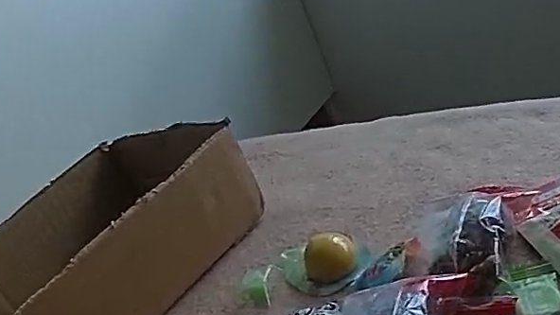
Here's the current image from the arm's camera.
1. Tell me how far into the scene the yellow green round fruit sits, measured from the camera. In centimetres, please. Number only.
28.9
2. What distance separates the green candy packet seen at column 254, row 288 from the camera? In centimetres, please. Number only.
29.1
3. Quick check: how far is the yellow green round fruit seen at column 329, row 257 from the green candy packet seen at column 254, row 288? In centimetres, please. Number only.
4.1
